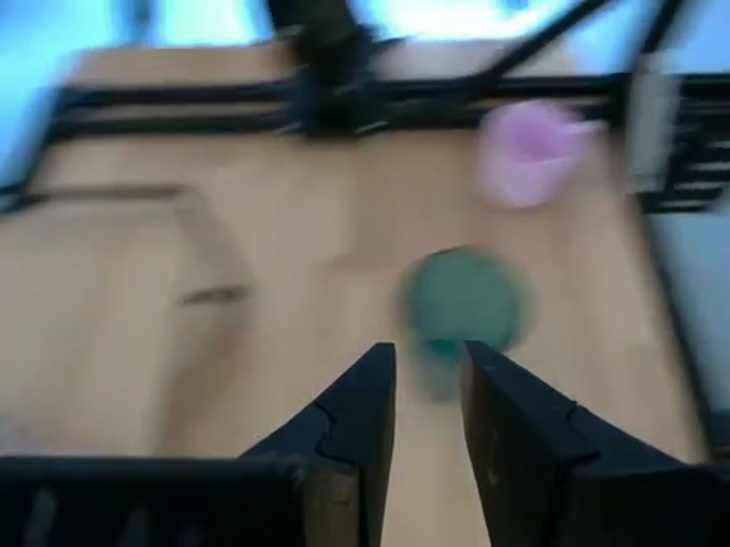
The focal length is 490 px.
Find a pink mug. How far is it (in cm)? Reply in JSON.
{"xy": [531, 131], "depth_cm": 53.5}
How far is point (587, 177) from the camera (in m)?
0.598
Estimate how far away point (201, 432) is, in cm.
47.1
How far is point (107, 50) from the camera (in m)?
0.773
